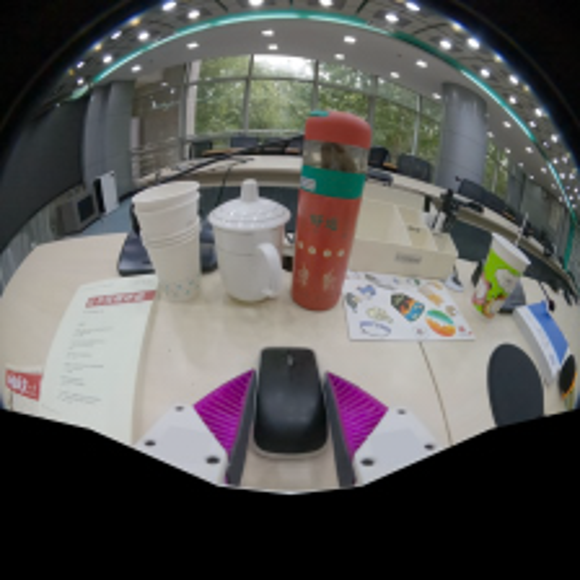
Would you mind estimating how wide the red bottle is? 0.059 m.
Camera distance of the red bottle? 0.174 m.
